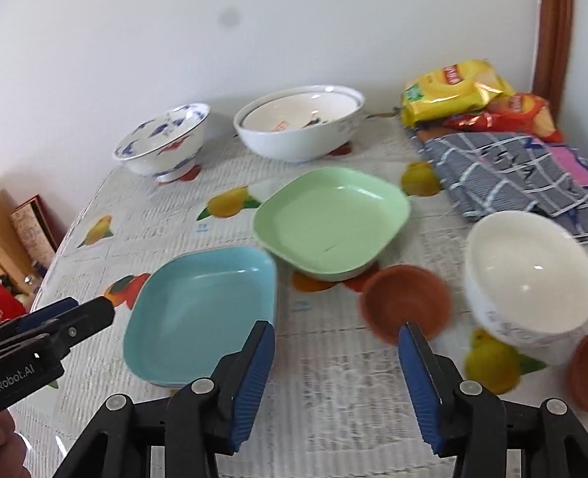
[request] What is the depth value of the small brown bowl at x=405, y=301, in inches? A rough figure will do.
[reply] 9 inches.
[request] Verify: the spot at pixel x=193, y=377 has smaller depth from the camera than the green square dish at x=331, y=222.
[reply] Yes.
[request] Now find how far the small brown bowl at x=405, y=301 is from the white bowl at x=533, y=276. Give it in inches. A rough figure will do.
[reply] 5 inches.
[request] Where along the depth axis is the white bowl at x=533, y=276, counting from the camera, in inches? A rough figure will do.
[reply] 8 inches.
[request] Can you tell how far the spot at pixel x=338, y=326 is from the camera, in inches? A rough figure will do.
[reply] 10 inches.
